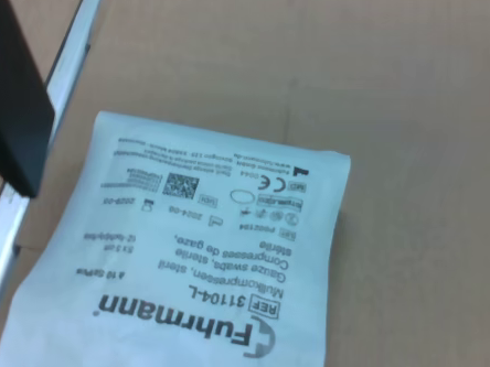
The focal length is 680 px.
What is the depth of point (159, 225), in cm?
17.0
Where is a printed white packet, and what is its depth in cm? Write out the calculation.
Pixel: (177, 283)
Opposite edges: (48, 243), (326, 293)
Apparent size = sqrt((326 - 48)**2 + (293 - 243)**2) = 282 px
True size ~ 7.0 cm
Depth = focal length * true size / apparent size = 680 * 7.0 / 282 = 16.9 cm
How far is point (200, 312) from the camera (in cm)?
15.8
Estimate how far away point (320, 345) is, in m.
0.156
